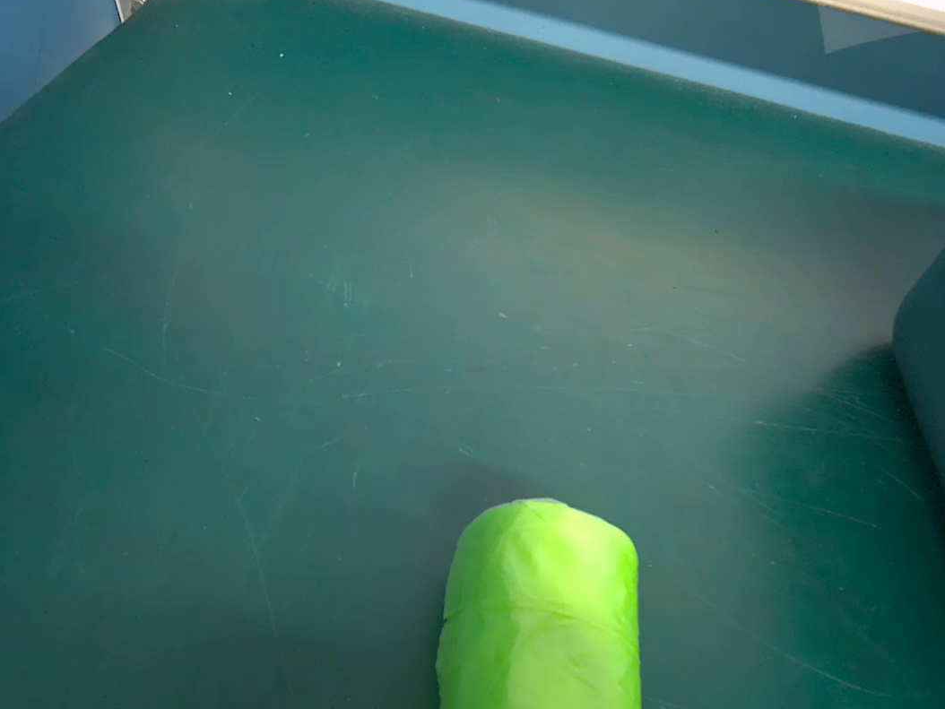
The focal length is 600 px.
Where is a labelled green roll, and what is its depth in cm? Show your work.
Location: (540, 617)
Edges: (440, 697), (639, 697)
Span in pixels = 639 − 440 = 199 px
Real span ≈ 4.2 cm
Depth = focal length × real span / span in pixels = 600 × 4.2 / 199 = 12.7 cm
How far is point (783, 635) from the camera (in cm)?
17.1
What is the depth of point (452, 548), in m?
0.17
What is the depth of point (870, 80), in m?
0.34
